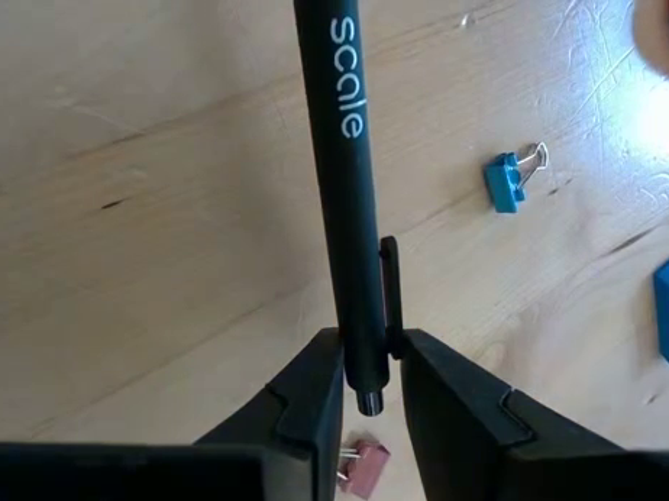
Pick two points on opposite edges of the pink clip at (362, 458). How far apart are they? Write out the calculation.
Actual size ~ 1.8 cm
Edges: (347, 491), (372, 439)
Size in the image = sqrt((372 - 347)**2 + (491 - 439)**2) = 58 px
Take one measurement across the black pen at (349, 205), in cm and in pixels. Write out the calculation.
Actual size ~ 1.1 cm
Edges: (322, 208), (376, 203)
Size in the image = sqrt((376 - 322)**2 + (208 - 203)**2) = 54 px
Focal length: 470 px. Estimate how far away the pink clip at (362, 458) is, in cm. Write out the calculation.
Distance from the camera = focal length * actual size / size in the image = 470 * 1.8 / 58 = 14.6 cm
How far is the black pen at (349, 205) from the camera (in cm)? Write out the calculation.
Distance from the camera = focal length * actual size / size in the image = 470 * 1.1 / 54 = 9.6 cm
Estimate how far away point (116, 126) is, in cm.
9.6
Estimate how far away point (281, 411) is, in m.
0.066
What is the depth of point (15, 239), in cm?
9.2
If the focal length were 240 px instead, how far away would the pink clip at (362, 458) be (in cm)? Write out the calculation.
Distance from the camera = focal length * actual size / size in the image = 240 * 1.8 / 58 = 7.4 cm
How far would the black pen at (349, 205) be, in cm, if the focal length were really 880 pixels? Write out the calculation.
Distance from the camera = focal length * actual size / size in the image = 880 * 1.1 / 54 = 17.9 cm
